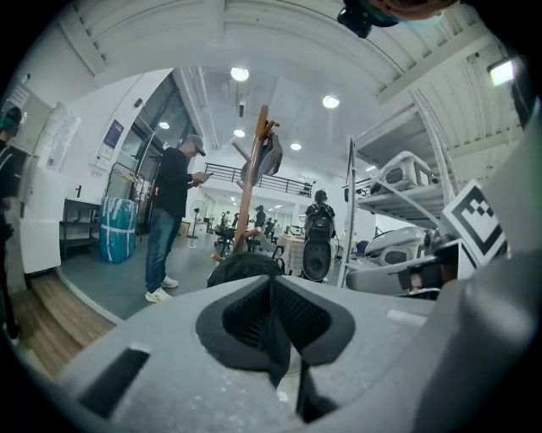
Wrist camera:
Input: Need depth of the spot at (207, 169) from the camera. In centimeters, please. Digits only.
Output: 574.1
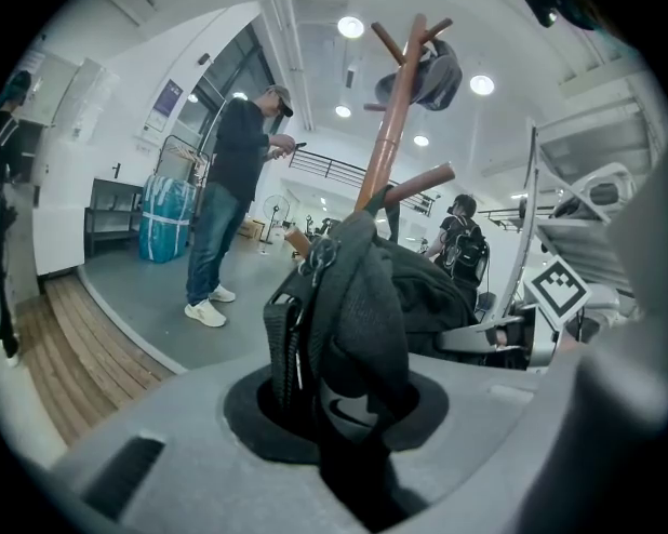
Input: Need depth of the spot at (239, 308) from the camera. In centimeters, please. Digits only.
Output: 122.8
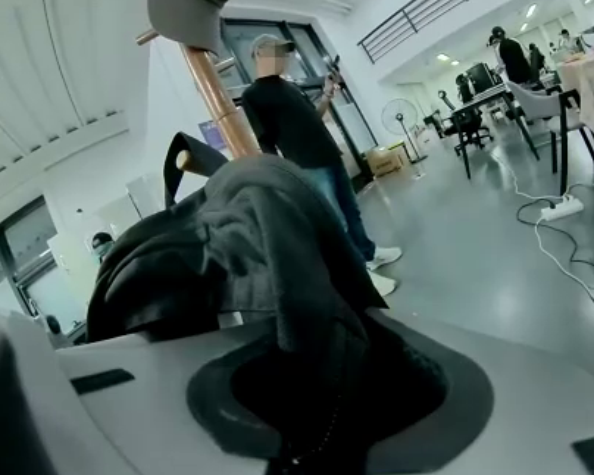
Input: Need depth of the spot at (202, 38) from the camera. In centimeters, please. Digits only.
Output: 21.1
